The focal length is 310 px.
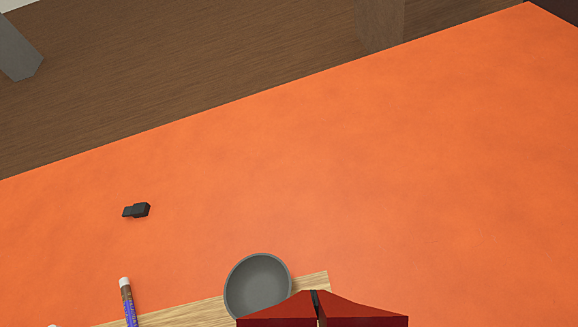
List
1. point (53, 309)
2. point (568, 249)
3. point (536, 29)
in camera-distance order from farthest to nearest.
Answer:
1. point (536, 29)
2. point (53, 309)
3. point (568, 249)

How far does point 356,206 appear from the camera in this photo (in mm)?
410

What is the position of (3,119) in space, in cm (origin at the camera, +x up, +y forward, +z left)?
(29.5, 209.1, 191.4)

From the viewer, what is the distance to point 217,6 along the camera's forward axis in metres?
2.432

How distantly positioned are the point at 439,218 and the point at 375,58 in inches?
13.62

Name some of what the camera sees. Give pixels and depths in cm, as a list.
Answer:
- marker (128,302): 38.6 cm
- bowl (256,285): 37.0 cm
- plug (137,210): 47.6 cm

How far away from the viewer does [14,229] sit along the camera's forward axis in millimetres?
533

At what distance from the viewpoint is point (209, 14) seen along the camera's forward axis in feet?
7.774

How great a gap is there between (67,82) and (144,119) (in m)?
0.987

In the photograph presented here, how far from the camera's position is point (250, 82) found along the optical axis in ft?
5.561

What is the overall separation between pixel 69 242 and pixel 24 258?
2.98 inches

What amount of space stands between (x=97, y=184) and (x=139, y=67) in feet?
5.958

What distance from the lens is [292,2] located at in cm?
217.4

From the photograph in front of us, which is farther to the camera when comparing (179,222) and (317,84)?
(317,84)

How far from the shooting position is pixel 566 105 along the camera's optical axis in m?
0.431

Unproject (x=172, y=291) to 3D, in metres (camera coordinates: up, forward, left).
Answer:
(-0.162, 0.396, 0.148)

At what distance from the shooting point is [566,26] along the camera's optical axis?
52.7 cm

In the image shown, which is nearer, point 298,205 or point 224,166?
point 298,205
